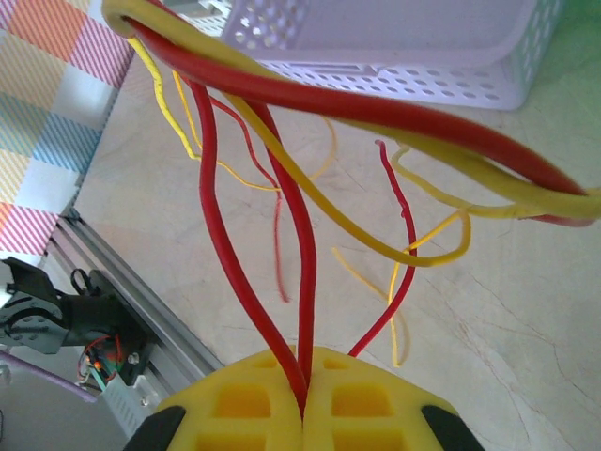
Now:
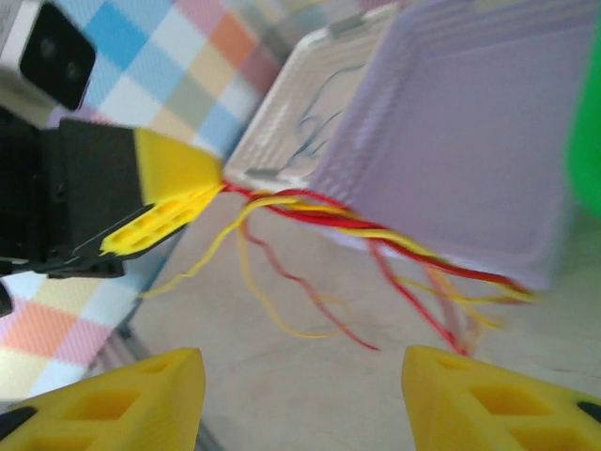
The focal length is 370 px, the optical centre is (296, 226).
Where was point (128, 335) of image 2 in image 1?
[76, 220]
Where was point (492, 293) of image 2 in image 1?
hidden
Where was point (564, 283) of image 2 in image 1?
[541, 98]
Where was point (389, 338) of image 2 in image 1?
[336, 188]
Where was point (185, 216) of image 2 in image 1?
moved
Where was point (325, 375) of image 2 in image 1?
[270, 235]
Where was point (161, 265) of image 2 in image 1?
[100, 142]
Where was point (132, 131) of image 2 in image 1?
moved
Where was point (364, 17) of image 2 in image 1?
out of view
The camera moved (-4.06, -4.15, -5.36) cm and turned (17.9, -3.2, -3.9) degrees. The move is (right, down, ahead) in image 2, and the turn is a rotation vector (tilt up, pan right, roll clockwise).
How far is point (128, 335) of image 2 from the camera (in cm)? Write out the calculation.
Match in image 1: (76, 220)
Lens distortion: small
With the camera's turn undone = (76, 220) rotated by (-17.9, 3.2, 3.9) degrees = (92, 322)
Parallax in x = 92 - 128 = -36 px
Pixels from centre = 92 - 296 = -204 px
Depth = (focal length * move right - pixels from centre * move ahead) / parallax = (370 * (-4.06) - (-204) * (-5.36)) / (-36) = (-1502.2 - 1093.44) / (-36) = -2595.64 / (-36) = 72.1 cm
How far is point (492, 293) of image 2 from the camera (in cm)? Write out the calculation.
Match in image 1: hidden, so can't triangulate
Depth by eye ~ 32.5 cm
